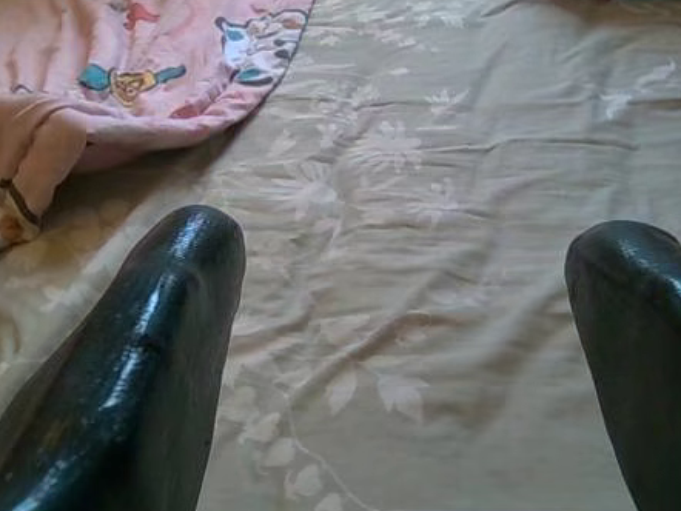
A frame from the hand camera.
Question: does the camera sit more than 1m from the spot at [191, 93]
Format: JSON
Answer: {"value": false}

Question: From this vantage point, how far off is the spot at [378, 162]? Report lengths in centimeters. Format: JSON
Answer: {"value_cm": 62.4}

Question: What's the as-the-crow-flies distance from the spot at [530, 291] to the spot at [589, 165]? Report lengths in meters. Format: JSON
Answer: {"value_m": 0.184}

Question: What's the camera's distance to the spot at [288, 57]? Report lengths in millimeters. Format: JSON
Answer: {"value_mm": 789}

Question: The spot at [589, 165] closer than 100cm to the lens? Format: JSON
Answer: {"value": true}

